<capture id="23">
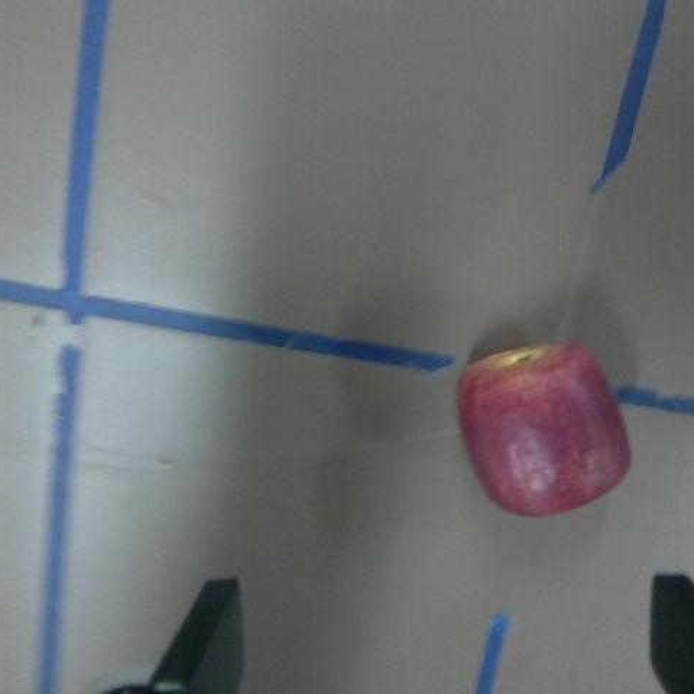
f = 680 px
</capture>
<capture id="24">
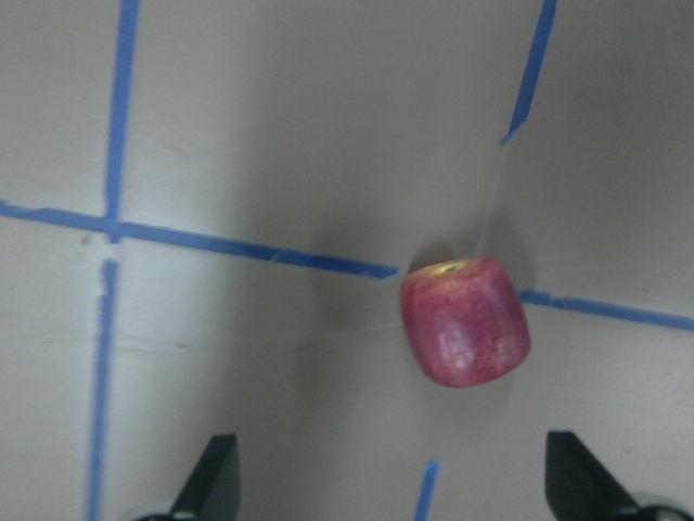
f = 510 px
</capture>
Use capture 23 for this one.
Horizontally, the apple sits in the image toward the right.
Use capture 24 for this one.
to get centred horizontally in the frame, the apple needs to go left.
